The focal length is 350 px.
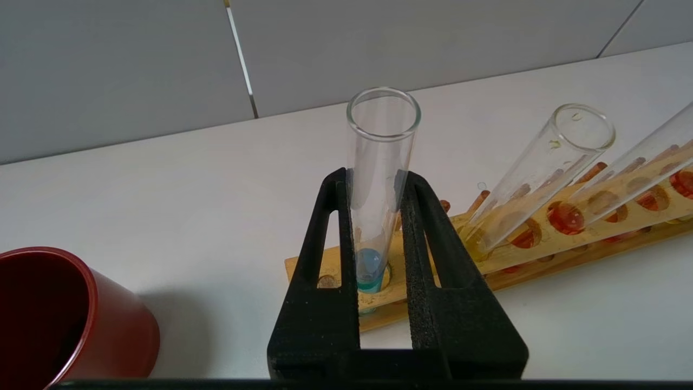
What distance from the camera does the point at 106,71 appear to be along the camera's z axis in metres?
0.265

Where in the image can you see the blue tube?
(382, 140)

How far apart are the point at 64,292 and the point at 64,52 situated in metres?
0.166

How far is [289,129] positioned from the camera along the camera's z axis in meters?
0.342

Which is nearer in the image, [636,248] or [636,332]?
[636,332]

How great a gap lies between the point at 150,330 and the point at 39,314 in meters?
0.063

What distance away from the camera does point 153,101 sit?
299 mm

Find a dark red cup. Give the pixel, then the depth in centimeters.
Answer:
(65, 319), 22.7 centimeters

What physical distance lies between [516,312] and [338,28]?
26.2 cm

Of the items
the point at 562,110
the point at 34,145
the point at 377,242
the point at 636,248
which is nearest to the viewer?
the point at 562,110

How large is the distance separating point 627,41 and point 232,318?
0.511m

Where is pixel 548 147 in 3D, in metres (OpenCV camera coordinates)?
(0.063, -0.014, 0.107)

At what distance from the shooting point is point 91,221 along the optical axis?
287 mm

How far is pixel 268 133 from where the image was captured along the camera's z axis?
1.113 ft

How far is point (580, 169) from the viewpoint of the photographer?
10.7 cm

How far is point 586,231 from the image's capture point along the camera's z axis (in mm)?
196

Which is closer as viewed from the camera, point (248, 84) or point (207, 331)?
point (207, 331)

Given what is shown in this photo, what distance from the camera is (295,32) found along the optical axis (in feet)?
0.915

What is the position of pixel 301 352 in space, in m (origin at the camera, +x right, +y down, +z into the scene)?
(-0.008, 0.032, 0.069)
